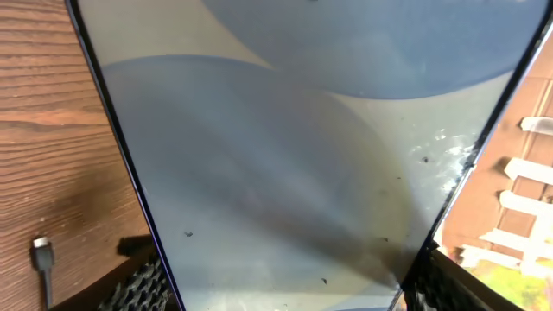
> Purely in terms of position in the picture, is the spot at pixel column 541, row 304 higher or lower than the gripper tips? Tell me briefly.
The spot at pixel column 541, row 304 is lower in the picture.
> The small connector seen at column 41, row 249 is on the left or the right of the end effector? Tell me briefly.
Looks like left.
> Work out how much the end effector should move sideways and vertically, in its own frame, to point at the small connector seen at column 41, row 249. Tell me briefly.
Move 18.6 centimeters to the left and 9.0 centimeters down.
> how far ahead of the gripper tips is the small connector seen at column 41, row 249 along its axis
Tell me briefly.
About 9.3 centimeters, forward only.
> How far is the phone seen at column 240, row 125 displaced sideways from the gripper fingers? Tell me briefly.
Close to 0.7 centimeters to the left.
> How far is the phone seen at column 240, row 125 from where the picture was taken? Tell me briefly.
Around 6.2 centimeters.
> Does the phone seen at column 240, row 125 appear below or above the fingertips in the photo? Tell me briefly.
The phone seen at column 240, row 125 appears above the fingertips in the photo.
